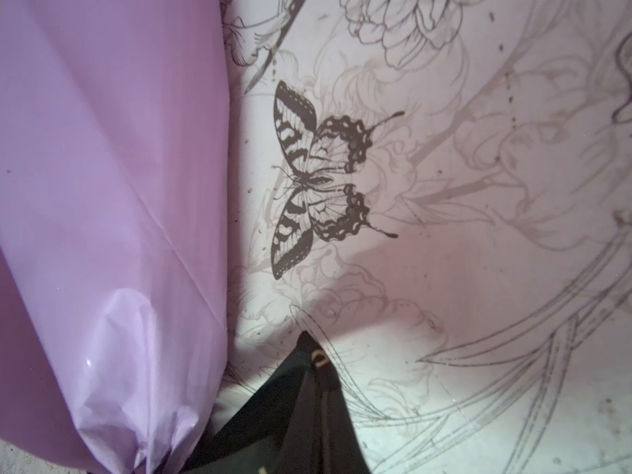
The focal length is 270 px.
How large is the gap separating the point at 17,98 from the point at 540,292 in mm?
210

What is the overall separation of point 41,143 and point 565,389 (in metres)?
0.21

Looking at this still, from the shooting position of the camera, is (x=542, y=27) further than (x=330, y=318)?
No

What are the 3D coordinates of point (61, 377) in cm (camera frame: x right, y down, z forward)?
(-12.1, 6.3, 13.0)

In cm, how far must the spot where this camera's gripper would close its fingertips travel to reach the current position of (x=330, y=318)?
3.4

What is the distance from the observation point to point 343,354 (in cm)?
12.4

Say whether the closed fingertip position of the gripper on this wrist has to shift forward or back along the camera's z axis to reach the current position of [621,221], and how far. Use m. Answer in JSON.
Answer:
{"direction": "back", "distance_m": 0.019}

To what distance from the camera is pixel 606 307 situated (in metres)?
0.08

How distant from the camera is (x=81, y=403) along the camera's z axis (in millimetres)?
129

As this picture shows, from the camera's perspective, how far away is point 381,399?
4.60 inches

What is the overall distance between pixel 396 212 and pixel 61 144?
0.14 meters

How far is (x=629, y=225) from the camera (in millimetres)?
76

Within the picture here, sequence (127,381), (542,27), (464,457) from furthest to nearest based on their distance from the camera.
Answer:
(127,381) > (464,457) > (542,27)

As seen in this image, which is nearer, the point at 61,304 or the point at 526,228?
the point at 526,228

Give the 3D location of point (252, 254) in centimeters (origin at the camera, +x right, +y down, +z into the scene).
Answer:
(-3.5, 0.9, 14.8)

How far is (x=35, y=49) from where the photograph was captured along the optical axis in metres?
0.10

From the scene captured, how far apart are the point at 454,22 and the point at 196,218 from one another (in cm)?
12.9

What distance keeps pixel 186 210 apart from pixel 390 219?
0.09 meters

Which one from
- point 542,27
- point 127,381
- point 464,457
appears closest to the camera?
point 542,27

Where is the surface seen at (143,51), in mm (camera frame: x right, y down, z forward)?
(-70, -71, 108)

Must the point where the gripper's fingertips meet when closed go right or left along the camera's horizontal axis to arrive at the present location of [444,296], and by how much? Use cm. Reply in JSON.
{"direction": "right", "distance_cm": 4.9}

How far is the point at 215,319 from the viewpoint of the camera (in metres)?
0.14

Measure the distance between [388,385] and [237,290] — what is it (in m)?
0.09

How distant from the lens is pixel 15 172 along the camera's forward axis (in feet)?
0.38

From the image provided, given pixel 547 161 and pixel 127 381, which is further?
pixel 127 381

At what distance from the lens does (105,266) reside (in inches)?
4.47

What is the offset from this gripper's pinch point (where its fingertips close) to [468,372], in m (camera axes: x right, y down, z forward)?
(0.056, -0.001, 0.004)
